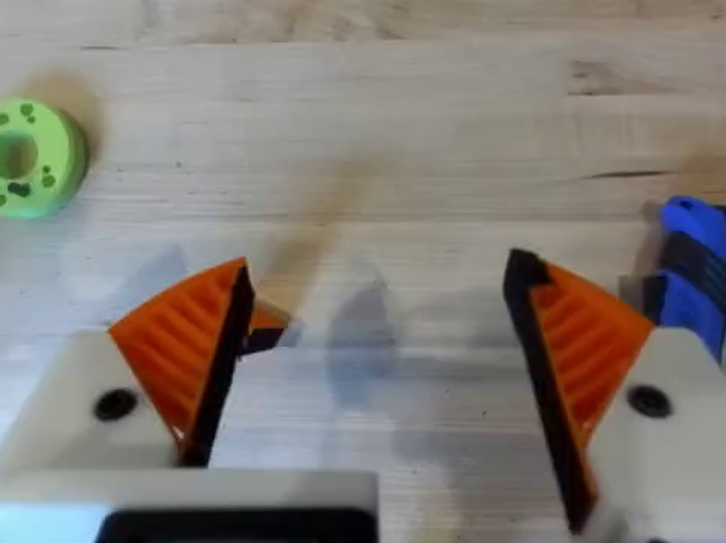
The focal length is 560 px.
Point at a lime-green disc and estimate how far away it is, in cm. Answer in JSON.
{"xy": [23, 149], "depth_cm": 41.8}
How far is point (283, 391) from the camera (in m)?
0.391
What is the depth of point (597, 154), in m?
0.406
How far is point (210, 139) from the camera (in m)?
0.427
